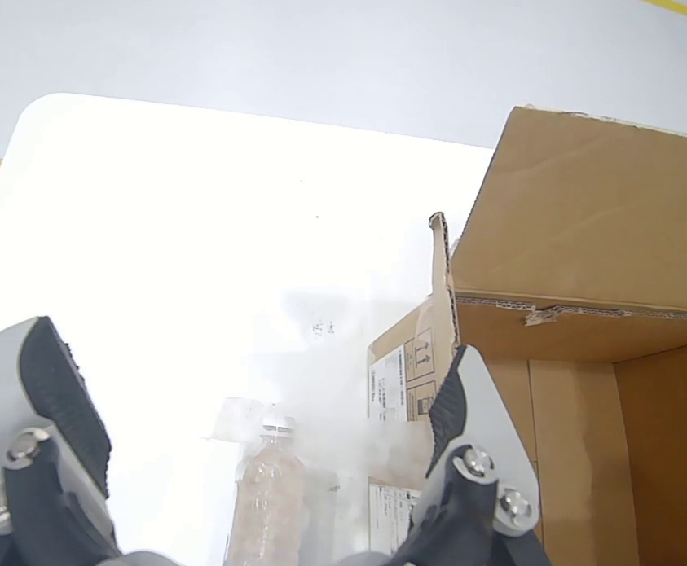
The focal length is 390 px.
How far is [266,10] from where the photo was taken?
148.6cm

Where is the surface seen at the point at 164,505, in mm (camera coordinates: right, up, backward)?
(-168, -213, -324)

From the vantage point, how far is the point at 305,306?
43.8cm

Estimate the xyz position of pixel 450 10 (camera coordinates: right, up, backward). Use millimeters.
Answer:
(407, 1054, -1694)

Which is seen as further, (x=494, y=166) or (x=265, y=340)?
(x=265, y=340)

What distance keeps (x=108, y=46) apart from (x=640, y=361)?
5.418ft

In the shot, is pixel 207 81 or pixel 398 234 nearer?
pixel 398 234

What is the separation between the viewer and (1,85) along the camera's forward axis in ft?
3.66

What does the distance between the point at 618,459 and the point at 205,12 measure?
1.72 m

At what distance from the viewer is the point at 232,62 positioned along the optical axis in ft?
4.46

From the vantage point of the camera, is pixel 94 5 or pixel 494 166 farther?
pixel 94 5

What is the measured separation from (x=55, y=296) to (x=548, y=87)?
1811 millimetres

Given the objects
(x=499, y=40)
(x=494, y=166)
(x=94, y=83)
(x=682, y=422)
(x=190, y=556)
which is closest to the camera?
(x=494, y=166)

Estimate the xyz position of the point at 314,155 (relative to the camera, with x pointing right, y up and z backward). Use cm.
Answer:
(-3.8, 16.2, -51.6)

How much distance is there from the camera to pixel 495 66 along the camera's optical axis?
1629mm

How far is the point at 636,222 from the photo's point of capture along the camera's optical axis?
288 millimetres

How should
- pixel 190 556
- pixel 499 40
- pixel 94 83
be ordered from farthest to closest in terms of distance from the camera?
pixel 499 40 > pixel 94 83 > pixel 190 556

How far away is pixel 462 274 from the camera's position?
295 mm

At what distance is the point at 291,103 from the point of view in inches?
53.13

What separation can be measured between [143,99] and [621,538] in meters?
1.51

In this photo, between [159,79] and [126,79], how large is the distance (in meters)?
0.11

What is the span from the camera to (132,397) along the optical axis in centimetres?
35.3

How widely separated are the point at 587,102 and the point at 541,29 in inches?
14.66
